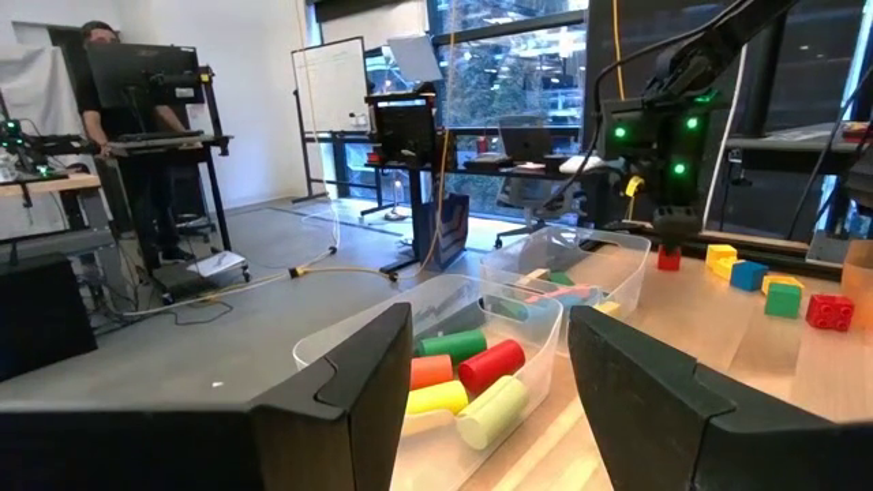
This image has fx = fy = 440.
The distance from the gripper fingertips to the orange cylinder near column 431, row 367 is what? Distance from the fingertips to the orange cylinder near column 431, row 367: 11.1 in.
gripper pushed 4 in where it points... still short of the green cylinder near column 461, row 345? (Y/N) Y
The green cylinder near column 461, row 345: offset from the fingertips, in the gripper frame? You'd move 0.3 in right, 6.6 in down and 10.2 in forward.
